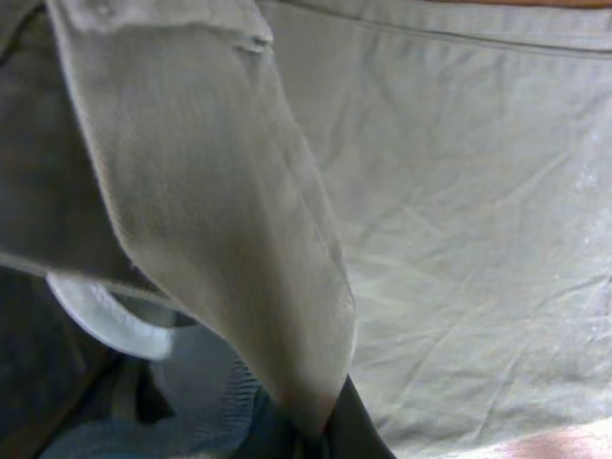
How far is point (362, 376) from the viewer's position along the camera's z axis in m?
0.292

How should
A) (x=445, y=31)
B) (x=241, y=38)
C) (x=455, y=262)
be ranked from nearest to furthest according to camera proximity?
(x=241, y=38)
(x=445, y=31)
(x=455, y=262)

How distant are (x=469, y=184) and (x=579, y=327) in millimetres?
139

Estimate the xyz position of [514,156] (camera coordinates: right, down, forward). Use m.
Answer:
(0.137, -0.048, 0.268)

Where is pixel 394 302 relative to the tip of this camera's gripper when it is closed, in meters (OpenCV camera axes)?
(0.059, 0.016, 0.188)

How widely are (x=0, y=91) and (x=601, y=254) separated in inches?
15.63

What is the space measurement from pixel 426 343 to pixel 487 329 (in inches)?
1.78

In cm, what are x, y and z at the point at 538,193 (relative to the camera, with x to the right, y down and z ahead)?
(15.7, -2.4, 27.3)

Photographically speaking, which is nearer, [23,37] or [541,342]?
[23,37]

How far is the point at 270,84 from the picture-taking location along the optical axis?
0.791ft

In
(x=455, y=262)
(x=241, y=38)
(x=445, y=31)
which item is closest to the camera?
(x=241, y=38)

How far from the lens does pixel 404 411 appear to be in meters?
0.299

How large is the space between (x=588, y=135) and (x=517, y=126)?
0.051 m

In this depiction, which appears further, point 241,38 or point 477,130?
point 477,130

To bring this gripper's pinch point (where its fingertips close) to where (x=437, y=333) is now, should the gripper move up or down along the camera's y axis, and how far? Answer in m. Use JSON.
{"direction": "down", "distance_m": 0.039}

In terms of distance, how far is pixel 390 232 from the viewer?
274 millimetres

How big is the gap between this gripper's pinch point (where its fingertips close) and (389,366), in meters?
0.215

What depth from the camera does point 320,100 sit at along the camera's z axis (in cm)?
25.5

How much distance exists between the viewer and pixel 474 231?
0.276 meters

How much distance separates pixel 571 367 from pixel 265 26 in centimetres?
31.8

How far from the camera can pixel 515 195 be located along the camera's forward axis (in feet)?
0.895

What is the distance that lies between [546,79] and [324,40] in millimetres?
144

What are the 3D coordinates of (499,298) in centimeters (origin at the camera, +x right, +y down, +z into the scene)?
(13.6, 4.9, 28.6)

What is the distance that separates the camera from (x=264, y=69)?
23.8cm

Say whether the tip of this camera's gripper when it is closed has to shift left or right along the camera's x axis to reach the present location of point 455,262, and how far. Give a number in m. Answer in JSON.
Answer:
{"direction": "right", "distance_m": 0.101}

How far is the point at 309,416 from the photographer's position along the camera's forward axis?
6.9cm
